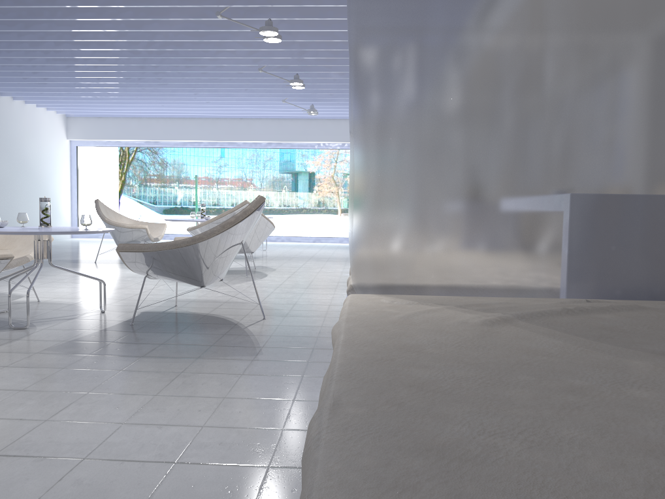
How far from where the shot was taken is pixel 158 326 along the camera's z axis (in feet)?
10.8

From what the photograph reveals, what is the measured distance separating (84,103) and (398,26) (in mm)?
9556

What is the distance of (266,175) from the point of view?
1330 cm

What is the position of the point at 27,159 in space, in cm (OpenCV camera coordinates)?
(-546, -162, 1034)

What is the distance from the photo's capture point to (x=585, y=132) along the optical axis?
1998 mm

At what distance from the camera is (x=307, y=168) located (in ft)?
43.4

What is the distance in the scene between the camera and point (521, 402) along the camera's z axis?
33.3 inches

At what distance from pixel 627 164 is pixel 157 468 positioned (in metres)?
1.78

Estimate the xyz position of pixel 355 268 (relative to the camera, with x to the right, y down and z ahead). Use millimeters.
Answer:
(80, 66, 2044)

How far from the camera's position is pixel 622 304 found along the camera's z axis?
1743 mm

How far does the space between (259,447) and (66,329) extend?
197 centimetres

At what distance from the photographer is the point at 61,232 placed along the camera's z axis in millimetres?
3147

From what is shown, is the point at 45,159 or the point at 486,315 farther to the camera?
the point at 45,159

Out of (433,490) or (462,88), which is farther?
(462,88)

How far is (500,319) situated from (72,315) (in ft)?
9.66

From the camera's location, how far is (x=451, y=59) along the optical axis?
2.01 m

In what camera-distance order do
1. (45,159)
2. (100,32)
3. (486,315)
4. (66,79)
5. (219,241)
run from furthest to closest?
(45,159) > (66,79) > (100,32) > (219,241) > (486,315)

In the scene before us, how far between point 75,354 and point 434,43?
2030 mm

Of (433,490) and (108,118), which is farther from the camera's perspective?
(108,118)

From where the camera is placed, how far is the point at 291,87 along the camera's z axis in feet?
28.1

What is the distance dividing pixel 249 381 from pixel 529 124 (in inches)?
55.7

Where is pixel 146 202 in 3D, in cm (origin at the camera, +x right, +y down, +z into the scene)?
(-433, -110, 1351)

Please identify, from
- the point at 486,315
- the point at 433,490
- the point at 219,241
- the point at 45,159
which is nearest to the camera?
the point at 433,490
